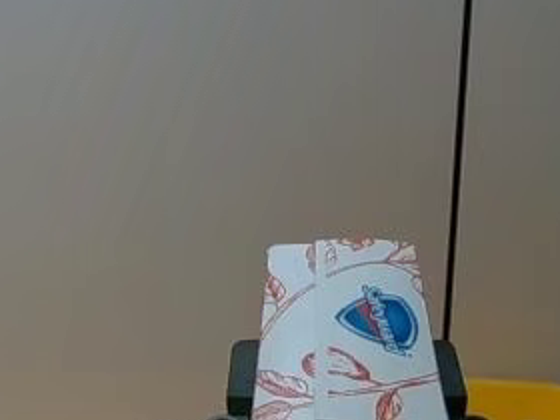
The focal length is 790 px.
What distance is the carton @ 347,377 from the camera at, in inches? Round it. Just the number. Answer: 6
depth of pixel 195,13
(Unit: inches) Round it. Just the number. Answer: 16
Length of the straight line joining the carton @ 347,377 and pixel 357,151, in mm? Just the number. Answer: 282
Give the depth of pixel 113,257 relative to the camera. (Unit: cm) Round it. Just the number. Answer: 44
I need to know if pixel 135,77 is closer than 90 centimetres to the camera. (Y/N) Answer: Y
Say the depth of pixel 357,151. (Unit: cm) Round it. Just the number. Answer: 42
